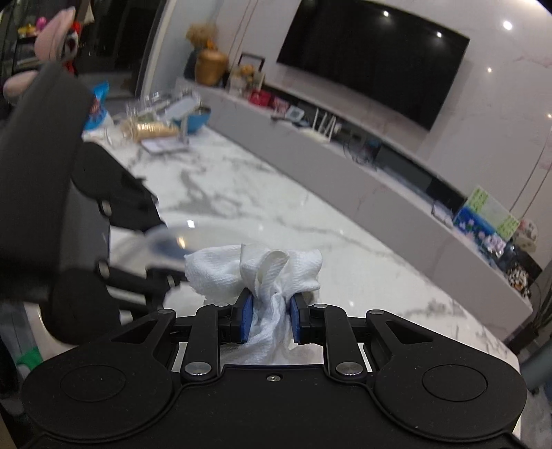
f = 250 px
**Question:** Can you tell how far the spot at pixel (213,284) is from the camera? Reply in plain English.
**Answer:** 12 centimetres.

**Question:** Need depth of the blue dish at (194,119) from the camera. Reply in plain English.
**Answer:** Close to 59 centimetres.

**Question:** At which pixel can you see the wall-mounted television, and how far away, in cm?
**Answer:** (373,58), 121 centimetres

**Question:** What's the depth of the long low white console at (379,204) in this frame? Reply in plain English.
**Answer:** Maybe 135 centimetres.

**Question:** Give a pixel on the cloth, and its distance along the optical axis in cm.
**Answer:** (255,272), 11 centimetres

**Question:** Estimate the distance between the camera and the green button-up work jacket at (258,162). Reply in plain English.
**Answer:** I can't answer that: there isn't a green button-up work jacket in the photo.

